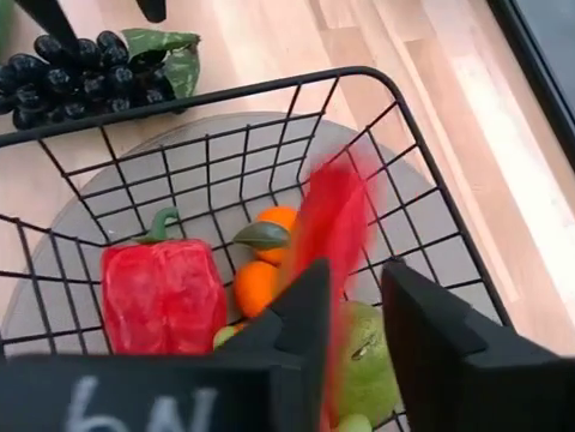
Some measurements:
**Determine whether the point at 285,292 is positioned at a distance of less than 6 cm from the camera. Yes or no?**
no

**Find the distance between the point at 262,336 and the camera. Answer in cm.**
6.5

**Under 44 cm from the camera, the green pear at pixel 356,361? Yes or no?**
yes

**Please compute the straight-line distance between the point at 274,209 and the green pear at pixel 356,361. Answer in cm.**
12.3

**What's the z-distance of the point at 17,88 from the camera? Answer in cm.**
26.5

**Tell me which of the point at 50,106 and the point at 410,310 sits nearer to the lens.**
point at 410,310

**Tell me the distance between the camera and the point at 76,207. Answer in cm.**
28.9

